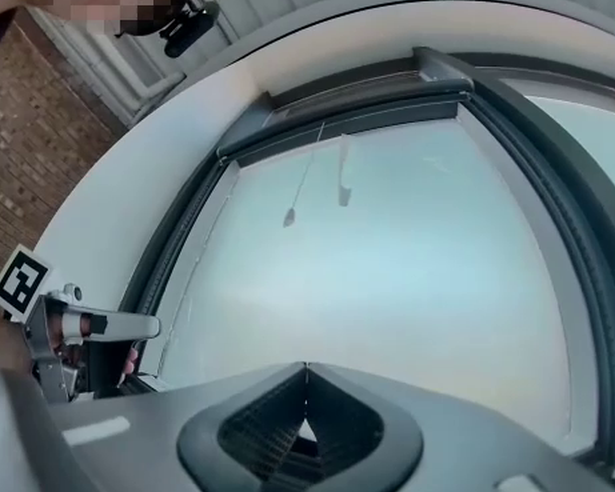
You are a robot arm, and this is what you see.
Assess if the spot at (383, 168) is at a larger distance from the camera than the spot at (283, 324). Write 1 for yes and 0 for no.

1

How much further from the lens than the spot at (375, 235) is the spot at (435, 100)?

6.7 centimeters.

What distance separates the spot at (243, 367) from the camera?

29.3 centimeters.

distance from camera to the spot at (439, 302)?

24.0 centimeters.

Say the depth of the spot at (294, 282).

35.1 centimeters.

